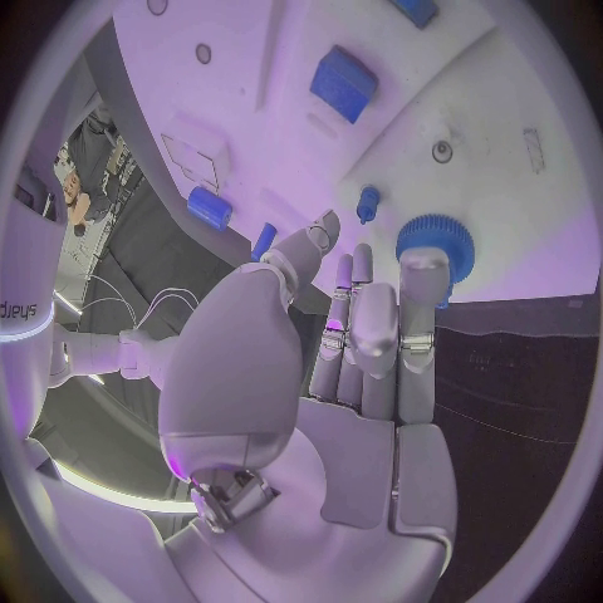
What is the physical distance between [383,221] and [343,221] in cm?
3.6

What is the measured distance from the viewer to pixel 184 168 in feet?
0.465

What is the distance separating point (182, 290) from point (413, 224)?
119.9 cm

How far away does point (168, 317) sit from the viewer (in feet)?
2.947

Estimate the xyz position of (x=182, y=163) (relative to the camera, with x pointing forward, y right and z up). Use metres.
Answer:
(0.129, -0.127, 0.116)

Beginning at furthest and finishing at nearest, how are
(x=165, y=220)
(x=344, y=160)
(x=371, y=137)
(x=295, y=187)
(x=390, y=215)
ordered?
1. (x=165, y=220)
2. (x=295, y=187)
3. (x=390, y=215)
4. (x=344, y=160)
5. (x=371, y=137)

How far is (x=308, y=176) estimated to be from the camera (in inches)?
4.49

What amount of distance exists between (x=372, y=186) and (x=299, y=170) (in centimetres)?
5.4

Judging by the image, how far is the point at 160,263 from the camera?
2.954 ft

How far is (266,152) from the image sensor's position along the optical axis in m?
0.110

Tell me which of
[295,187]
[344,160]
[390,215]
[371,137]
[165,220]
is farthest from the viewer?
[165,220]

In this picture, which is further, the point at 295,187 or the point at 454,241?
the point at 295,187

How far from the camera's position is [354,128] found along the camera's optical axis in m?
0.067

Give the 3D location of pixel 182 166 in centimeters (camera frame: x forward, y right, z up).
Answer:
(13.5, -13.3, 11.9)

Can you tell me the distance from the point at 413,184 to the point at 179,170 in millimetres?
277

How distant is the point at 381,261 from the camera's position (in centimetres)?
16.0

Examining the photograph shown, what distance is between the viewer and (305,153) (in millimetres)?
97

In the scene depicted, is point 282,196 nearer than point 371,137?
No

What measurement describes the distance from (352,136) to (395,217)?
0.057 m

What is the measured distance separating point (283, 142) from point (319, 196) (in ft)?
0.148

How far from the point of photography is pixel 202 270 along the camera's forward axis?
1008mm

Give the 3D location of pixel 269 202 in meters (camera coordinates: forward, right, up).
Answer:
(0.158, -0.036, 0.081)

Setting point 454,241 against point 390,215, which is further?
point 390,215
